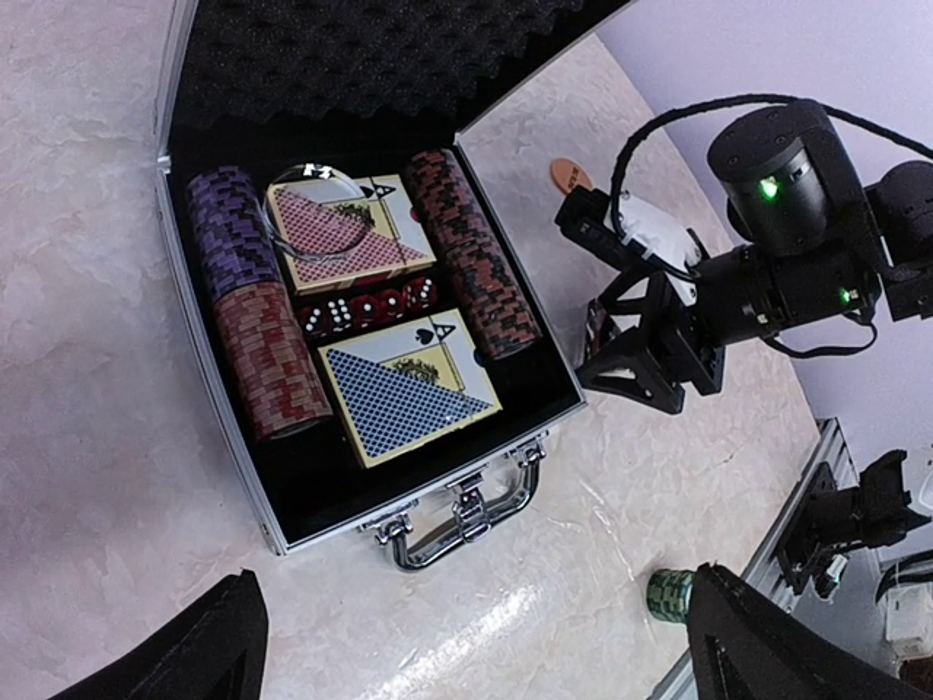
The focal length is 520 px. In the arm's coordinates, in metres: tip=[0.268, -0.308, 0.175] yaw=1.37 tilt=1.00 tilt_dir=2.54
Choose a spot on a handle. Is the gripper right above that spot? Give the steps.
Handle: at (477, 516)
Going straight down, the gripper lands at: (298, 582)
Offset right in the image ≈ 0.093 m
Offset up in the image ≈ 0.037 m
Image right, in the arm's axes = (cos(yaw), sin(yaw)) = (cos(1.37), sin(1.37)) = (0.199, 0.980)
Image up, in the arm's axes = (-sin(yaw), cos(yaw)) = (-0.980, 0.199)
Move = offset right × image right + offset up × image up = 0.093 × (0.199, 0.980) + 0.037 × (-0.980, 0.199) = (-0.018, 0.099) m
Target = tip + move = (0.268, -0.308) + (-0.018, 0.099) = (0.250, -0.209) m
Distance to move = √((-0.018)² + 0.099²) = 0.101 m
Lined up (within 0.02 m)? 0.101 ≥ 0.02, so no
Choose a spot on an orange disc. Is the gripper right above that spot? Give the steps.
Orange disc: at (561, 171)
Going straight down, the gripper lands at: (298, 582)
Offset right in the image ≈ 0.197 m
Offset up in the image ≈ 0.343 m
Image right, in the arm's axes = (cos(yaw), sin(yaw)) = (cos(1.37), sin(1.37)) = (0.199, 0.980)
Image up, in the arm's axes = (-sin(yaw), cos(yaw)) = (-0.980, 0.199)
Move = offset right × image right + offset up × image up = 0.197 × (0.199, 0.980) + 0.343 × (-0.980, 0.199) = (-0.297, 0.261) m
Target = tip + move = (0.268, -0.308) + (-0.297, 0.261) = (-0.029, -0.047) m
Distance to move = √((-0.297)² + 0.261²) = 0.395 m
Lined up (within 0.02 m)? 0.395 ≥ 0.02, so no
